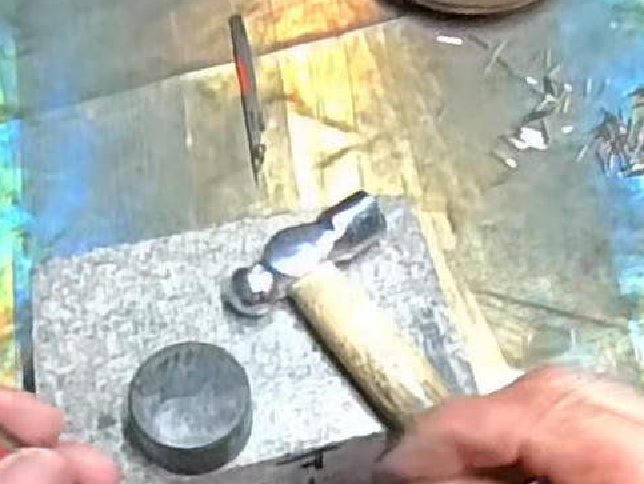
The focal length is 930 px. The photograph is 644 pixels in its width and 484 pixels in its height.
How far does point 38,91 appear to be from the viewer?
0.465 metres

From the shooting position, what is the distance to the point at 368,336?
1.000ft

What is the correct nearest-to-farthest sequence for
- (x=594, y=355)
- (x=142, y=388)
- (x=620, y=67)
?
1. (x=142, y=388)
2. (x=594, y=355)
3. (x=620, y=67)

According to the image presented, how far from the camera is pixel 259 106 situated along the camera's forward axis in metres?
0.461

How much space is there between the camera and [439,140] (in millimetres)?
455

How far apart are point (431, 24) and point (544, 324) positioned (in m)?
0.184

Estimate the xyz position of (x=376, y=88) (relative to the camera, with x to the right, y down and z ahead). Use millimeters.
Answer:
(27, -76, 469)

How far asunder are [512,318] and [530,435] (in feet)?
0.674

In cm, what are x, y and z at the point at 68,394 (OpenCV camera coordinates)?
(-8.5, 5.1, 30.8)

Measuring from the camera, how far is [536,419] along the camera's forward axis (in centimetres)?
20.0

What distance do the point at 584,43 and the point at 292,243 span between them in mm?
248

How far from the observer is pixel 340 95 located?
0.463 m

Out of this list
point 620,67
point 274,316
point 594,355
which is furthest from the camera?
point 620,67

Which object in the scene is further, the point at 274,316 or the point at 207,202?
the point at 207,202

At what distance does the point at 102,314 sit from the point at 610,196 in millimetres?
245

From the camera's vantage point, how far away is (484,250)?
0.421 meters

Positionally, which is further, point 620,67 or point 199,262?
point 620,67

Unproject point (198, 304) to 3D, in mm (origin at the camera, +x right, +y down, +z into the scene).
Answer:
(-44, 23, 330)

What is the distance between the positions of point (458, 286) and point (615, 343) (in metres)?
0.069

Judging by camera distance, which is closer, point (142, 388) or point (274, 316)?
point (142, 388)

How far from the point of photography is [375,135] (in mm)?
453

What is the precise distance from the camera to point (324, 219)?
0.332 m

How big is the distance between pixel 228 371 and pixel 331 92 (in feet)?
0.686
